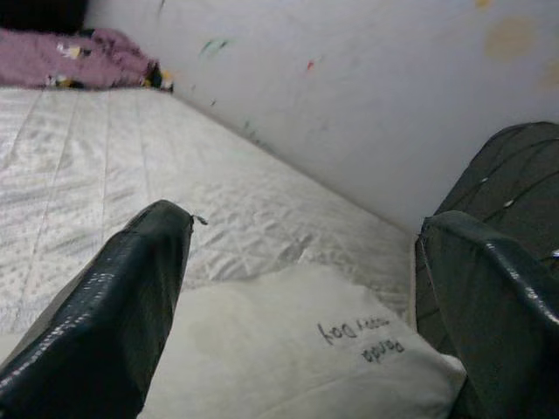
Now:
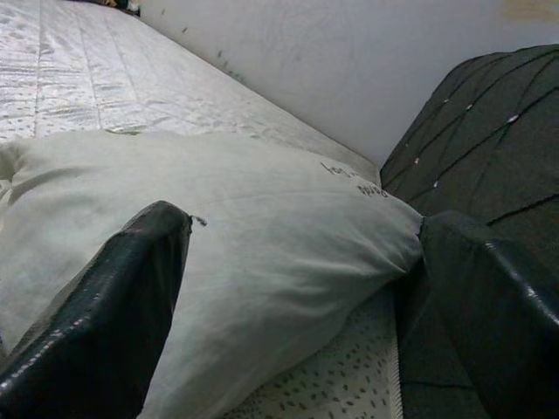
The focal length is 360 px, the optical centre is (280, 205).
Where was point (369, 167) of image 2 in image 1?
[402, 241]
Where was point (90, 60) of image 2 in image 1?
[109, 163]
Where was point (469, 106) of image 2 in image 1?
[508, 204]
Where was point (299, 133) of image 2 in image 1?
[325, 208]
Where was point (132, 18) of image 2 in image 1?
[164, 96]
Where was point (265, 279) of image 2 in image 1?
out of view
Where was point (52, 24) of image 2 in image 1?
[81, 126]
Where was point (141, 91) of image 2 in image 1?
[155, 192]
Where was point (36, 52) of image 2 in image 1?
[55, 168]
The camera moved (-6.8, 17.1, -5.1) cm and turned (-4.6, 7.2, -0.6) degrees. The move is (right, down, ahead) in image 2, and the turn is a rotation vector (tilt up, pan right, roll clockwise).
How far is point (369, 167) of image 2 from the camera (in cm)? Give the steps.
Match in image 1: (402, 241)
Lens distortion: small
With the camera's turn undone = (402, 241) rotated by (4.6, -7.2, 0.6) degrees = (353, 212)
Disparity in y = 212 − 167 = 45 px
Pixels from centre = 212 − 205 = 7 px
Depth = (focal length × move down − pixels from centre × move ahead) / disparity = (360 × 17.1 − 7 × (-5.1)) / 45 = (6156 − (-35.7)) / 45 = 6191.7 / 45 = 137.6 cm
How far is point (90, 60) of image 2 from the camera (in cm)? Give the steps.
Match in image 1: (109, 163)
Lens distortion: small
With the camera's turn undone = (109, 163) rotated by (4.6, -7.2, 0.6) degrees = (47, 127)
Disparity in y = 127 − 60 = 67 px
Pixels from centre = 127 − 205 = -78 px
Depth = (focal length × move down − pixels from centre × move ahead) / disparity = (360 × 17.1 − (-78) × (-5.1)) / 67 = (6156 − 397.8) / 67 = 5758.2 / 67 = 85.9 cm
